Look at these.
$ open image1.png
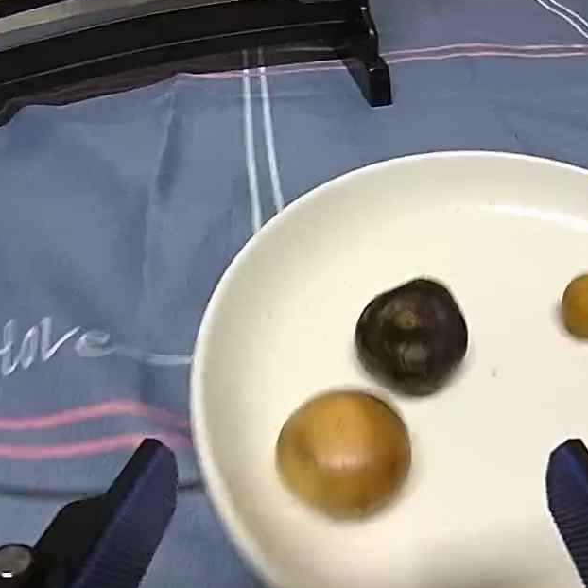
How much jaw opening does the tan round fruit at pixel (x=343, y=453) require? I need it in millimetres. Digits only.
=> 44
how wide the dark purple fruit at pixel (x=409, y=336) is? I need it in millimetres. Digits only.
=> 42
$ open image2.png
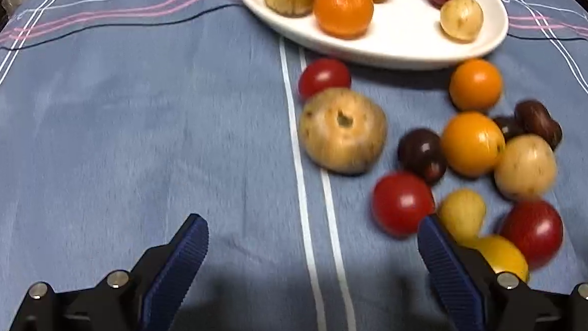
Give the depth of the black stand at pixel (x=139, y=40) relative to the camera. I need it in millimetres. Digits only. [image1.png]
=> 389
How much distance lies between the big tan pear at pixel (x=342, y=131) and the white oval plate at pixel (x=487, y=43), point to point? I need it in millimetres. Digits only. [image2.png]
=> 142
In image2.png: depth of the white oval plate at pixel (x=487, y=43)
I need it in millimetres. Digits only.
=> 197
